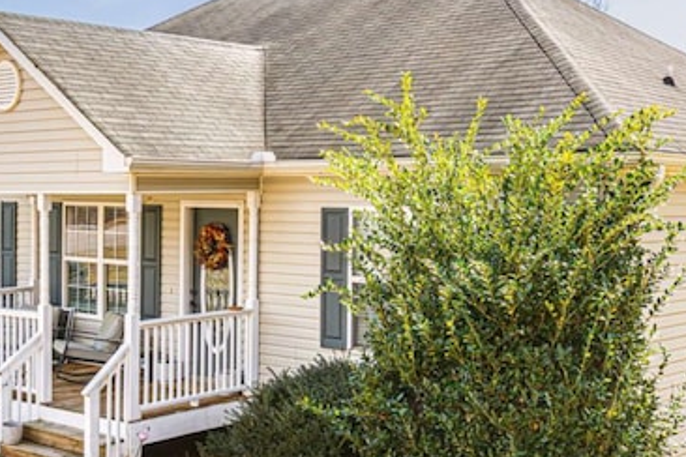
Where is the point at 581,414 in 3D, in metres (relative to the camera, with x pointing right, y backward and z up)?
(1.66, -6.73, -1.30)

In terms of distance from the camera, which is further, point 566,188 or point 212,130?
point 212,130

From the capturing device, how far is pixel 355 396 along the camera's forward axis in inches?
286

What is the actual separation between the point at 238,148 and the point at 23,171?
2.42 meters

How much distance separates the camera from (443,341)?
22.6 feet

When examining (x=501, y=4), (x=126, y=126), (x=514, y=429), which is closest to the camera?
(x=514, y=429)

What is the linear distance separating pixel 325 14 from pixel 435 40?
118 inches

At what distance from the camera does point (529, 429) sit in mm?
6733

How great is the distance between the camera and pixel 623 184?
6864 millimetres

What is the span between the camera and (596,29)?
1257 cm

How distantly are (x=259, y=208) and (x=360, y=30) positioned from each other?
3.56 metres

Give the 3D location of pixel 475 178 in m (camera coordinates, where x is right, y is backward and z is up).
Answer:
(0.96, -7.09, 0.36)

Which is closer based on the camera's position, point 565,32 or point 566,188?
point 566,188

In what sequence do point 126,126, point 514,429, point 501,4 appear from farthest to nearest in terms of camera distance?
point 501,4, point 126,126, point 514,429

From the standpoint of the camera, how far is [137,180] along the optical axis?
928cm

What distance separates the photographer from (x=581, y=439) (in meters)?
6.76

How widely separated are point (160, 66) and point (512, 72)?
4058 millimetres

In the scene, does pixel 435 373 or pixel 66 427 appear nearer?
pixel 435 373

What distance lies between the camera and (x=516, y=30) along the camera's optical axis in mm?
10995

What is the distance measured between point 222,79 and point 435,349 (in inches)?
235

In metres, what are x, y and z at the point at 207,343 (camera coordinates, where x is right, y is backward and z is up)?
(-1.44, -10.16, -1.22)

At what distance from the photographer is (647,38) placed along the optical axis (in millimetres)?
14296

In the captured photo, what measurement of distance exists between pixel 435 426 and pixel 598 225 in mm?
1842
